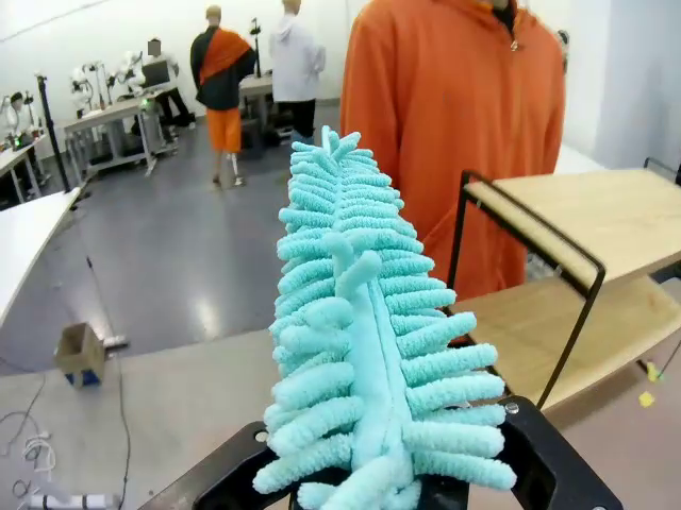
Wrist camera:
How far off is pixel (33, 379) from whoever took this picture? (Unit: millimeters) 1601 millimeters
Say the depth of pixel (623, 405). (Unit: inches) 20.4 inches
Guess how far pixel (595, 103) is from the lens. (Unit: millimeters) 1521 millimeters
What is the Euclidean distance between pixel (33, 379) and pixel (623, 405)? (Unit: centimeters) 254.5 centimeters
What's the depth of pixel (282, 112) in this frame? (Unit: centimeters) 456.7 centimeters
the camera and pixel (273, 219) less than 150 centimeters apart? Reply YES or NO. NO
